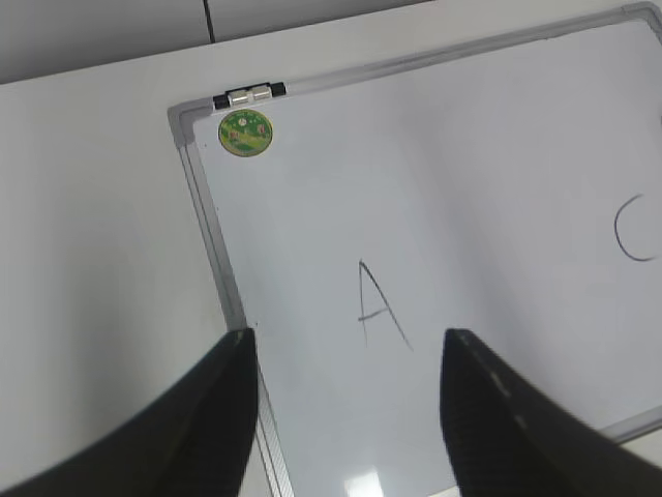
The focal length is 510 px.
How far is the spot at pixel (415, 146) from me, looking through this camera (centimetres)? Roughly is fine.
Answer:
55 centimeters
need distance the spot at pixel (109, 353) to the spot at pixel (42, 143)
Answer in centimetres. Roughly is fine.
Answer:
22 centimeters
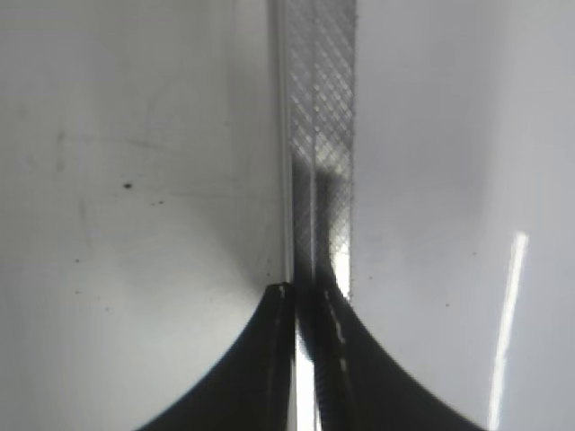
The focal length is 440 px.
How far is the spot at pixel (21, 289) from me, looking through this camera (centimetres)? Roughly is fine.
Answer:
12 centimeters
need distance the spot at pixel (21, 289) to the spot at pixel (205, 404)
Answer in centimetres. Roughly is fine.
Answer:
8 centimeters
